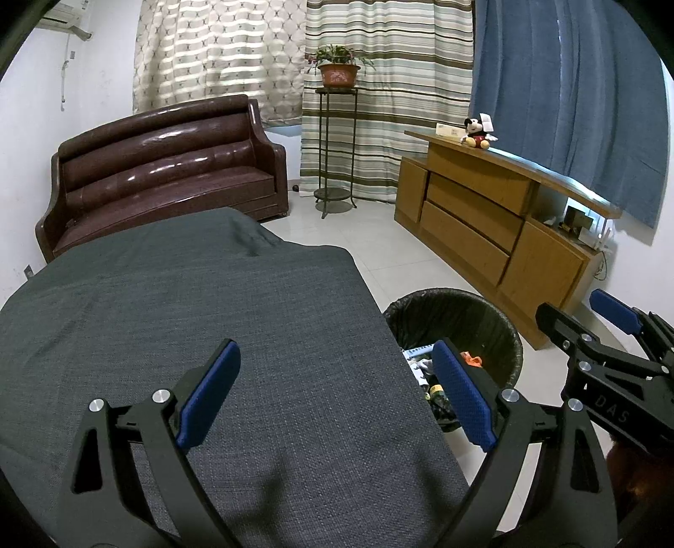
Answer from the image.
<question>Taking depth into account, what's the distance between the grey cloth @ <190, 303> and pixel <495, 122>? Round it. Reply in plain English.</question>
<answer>The segment joining the grey cloth @ <190, 303> and pixel <495, 122> has a length of 1.8 metres.</answer>
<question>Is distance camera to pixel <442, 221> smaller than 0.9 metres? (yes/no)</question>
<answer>No</answer>
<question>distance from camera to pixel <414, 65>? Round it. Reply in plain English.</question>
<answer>The range from the camera to pixel <414, 65> is 1.4 metres.</answer>
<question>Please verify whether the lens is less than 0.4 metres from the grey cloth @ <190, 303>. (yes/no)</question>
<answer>Yes</answer>
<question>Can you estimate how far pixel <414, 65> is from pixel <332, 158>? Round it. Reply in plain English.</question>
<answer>Taking depth into account, pixel <332, 158> and pixel <414, 65> are 1.0 metres apart.</answer>
